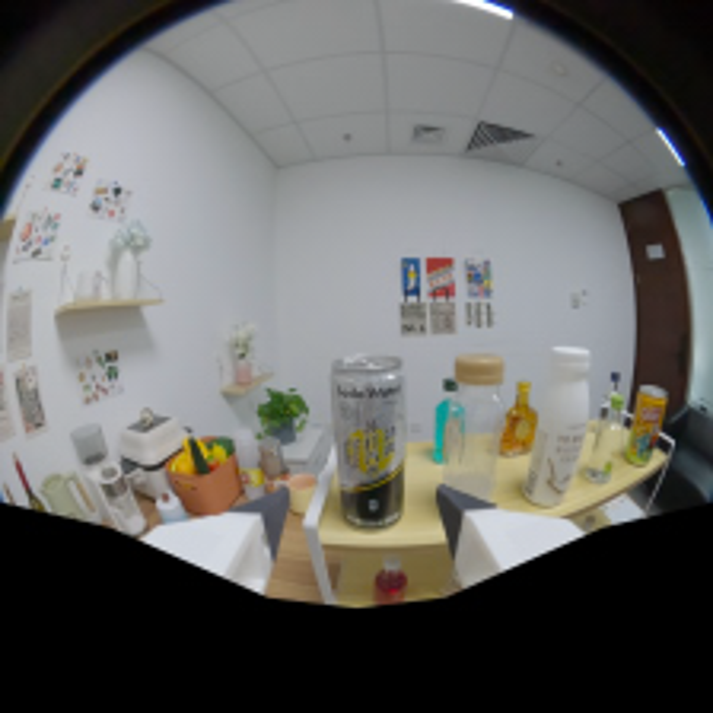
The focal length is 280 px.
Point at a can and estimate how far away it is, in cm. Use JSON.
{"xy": [367, 440], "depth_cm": 18.6}
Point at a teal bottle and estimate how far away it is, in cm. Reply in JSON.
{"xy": [450, 421], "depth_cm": 20.2}
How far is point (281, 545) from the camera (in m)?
0.523
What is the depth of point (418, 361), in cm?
200.2
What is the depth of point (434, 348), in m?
1.974
